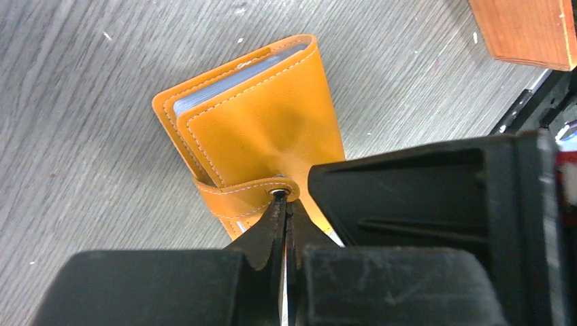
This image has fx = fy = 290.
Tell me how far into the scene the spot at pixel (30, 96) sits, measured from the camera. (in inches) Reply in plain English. The range from the camera to the spot at pixel (30, 96) is 4.1 in.
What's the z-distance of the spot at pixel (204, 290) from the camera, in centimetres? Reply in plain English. Relative to the camera, the spot at pixel (204, 290) sits at a depth of 3.1 cm.
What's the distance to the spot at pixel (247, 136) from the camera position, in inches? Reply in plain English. The z-distance from the camera to the spot at pixel (247, 136) is 4.9 in.
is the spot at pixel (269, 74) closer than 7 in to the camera Yes.
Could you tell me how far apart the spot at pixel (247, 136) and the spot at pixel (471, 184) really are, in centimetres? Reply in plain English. distance from the spot at pixel (247, 136) to the spot at pixel (471, 184) is roughly 8.2 cm
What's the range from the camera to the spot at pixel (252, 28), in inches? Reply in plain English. Along the camera's viewing axis, the spot at pixel (252, 28) is 5.1 in out.
